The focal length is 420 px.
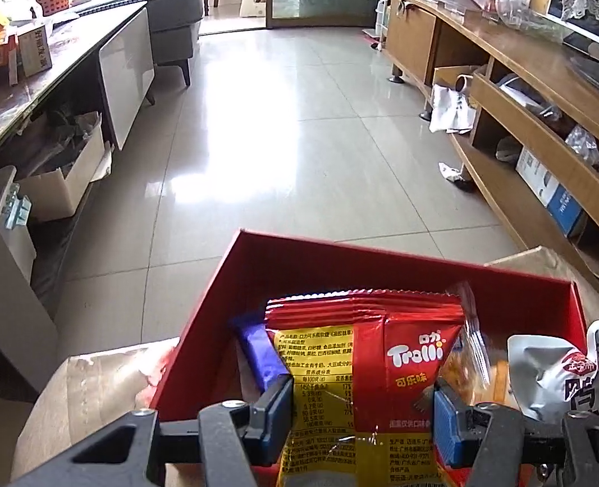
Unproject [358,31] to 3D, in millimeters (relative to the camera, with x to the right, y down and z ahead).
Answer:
(305, -1265, 2246)

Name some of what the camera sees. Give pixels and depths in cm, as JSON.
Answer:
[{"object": "red box", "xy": [526, 291], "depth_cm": 29.1}, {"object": "Trolli packet", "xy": [358, 376], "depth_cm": 13.1}]

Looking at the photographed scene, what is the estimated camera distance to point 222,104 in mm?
1374

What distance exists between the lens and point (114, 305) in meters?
0.713

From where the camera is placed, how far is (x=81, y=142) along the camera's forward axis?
0.764 meters

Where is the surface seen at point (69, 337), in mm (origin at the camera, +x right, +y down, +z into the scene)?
(-417, 153, 655)

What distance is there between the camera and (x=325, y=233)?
2.797 feet

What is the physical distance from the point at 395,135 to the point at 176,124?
0.680 metres

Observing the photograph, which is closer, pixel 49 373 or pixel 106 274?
pixel 49 373

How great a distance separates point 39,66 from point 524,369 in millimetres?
834

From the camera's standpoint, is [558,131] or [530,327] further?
[558,131]

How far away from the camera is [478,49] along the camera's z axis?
108.6cm

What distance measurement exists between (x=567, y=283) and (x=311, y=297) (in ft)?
0.774

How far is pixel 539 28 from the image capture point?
856 mm

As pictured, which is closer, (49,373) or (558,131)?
(49,373)

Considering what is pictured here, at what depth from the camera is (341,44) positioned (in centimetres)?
198.6

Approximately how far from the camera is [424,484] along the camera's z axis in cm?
11.8

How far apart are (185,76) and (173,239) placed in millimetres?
950
